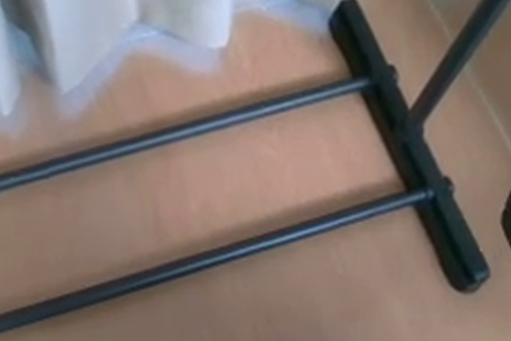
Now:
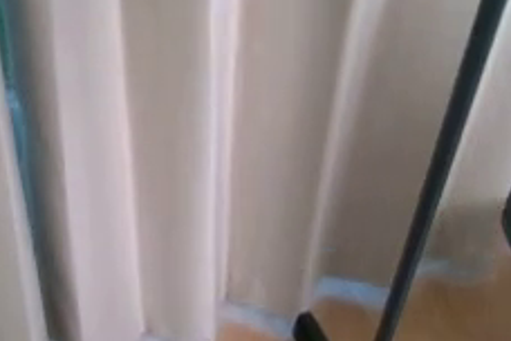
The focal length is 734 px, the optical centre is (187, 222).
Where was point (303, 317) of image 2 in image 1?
[345, 5]
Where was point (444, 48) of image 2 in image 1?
out of view
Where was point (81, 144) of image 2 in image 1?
out of view
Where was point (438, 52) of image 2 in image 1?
out of view
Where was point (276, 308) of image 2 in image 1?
out of view
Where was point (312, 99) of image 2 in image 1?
out of view
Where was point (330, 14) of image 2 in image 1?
out of view
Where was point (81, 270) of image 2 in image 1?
out of view
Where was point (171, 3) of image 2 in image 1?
out of view
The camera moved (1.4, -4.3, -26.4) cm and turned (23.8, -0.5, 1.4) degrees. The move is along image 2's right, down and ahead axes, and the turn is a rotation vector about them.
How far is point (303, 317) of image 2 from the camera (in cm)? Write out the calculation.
In image 1: (345, 5)
Lens distortion: small
Corrected for the turn = (345, 5) rotated by (-23.8, 0.5, -1.4) degrees = (345, 313)
Parallax in x = 345 - 303 = 42 px
Pixels from centre = 345 - 187 = 158 px
Depth = (focal length * move right - pixels from centre * move ahead) / parallax = (734 * 1.4 - 158 * (-26.4)) / 42 = (1027.6 - (-4171.2)) / 42 = 5198.8 / 42 = 123.8 cm
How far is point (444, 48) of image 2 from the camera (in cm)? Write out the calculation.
In image 1: out of view, so can't triangulate
Depth ~ 97.1 cm
